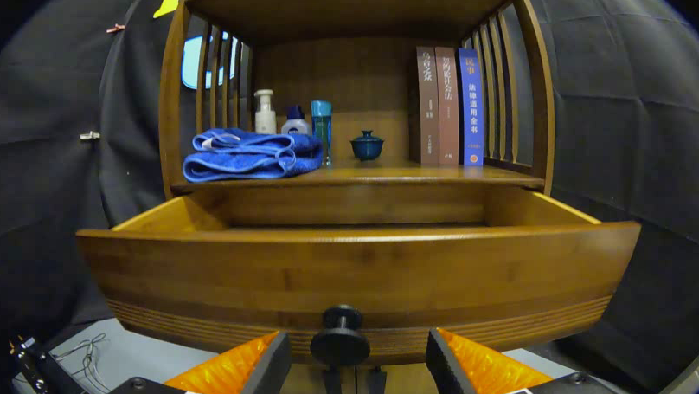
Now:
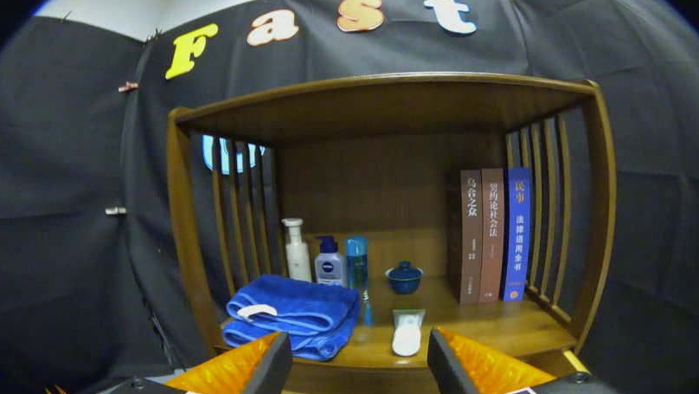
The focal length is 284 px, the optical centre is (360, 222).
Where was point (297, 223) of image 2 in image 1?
[267, 93]
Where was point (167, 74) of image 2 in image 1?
[155, 14]
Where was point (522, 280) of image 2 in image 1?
[480, 145]
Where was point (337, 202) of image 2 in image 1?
[306, 89]
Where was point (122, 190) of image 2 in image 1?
[98, 117]
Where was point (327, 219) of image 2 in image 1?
[295, 104]
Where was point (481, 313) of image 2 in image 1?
[442, 167]
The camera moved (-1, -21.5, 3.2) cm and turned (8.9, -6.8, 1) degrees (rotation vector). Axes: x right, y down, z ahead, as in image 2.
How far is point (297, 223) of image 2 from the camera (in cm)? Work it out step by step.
Match in image 1: (267, 93)
Lens distortion: too large to triangulate
Depth: about 51.9 cm
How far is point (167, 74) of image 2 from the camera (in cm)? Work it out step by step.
Match in image 1: (155, 14)
Lens distortion: too large to triangulate
Depth: about 91.5 cm
